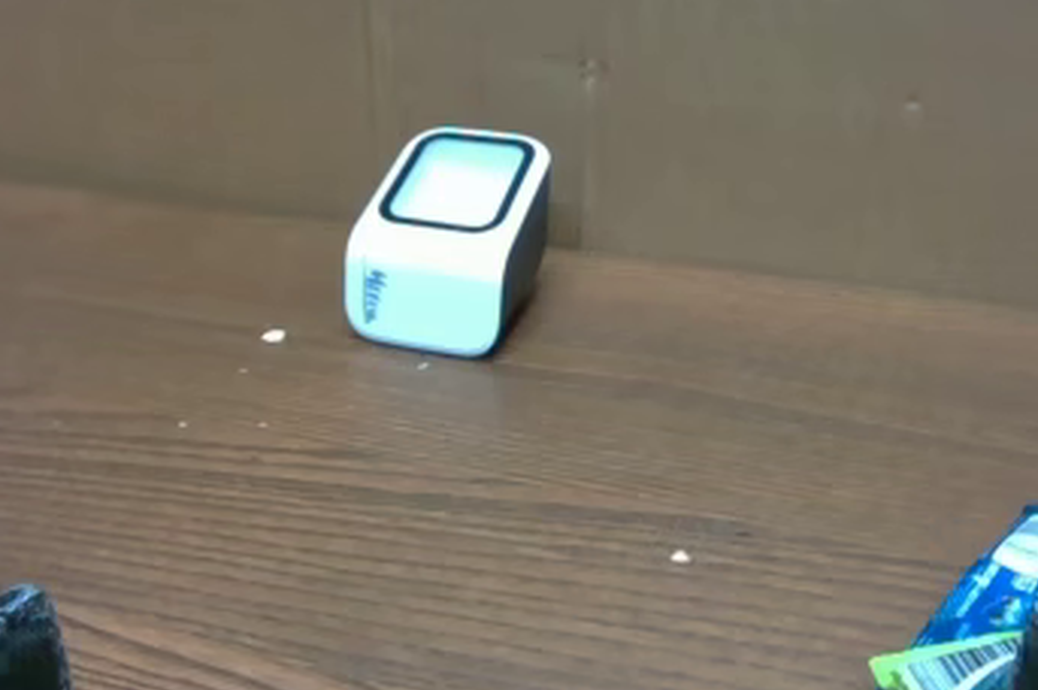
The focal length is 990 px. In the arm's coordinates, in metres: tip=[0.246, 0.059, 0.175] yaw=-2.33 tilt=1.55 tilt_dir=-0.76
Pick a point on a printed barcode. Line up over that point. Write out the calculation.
Printed barcode: at (936, 679)
Going straight down, the gripper lands: below the image
Gap right in the image ≈ 0.116 m
Gap up in the image ≈ 0.131 m
Image right, in the arm's axes = (cos(yaw), sin(yaw)) = (cos(-2.33), sin(-2.33)) = (-0.688, -0.725)
Image up, in the arm's axes = (-sin(yaw), cos(yaw)) = (0.725, -0.688)
Move = gap right × image right + gap up × image up = 0.116 × (-0.688, -0.725) + 0.131 × (0.725, -0.688) = (0.015, -0.174) m
Target = tip + move = (0.246, 0.059) + (0.015, -0.174) = (0.261, -0.115) m
Distance to move = √(0.015² + (-0.174)²) = 0.175 m
Lined up before moving (within 0.02 m)? 0.175 ≥ 0.02, so no
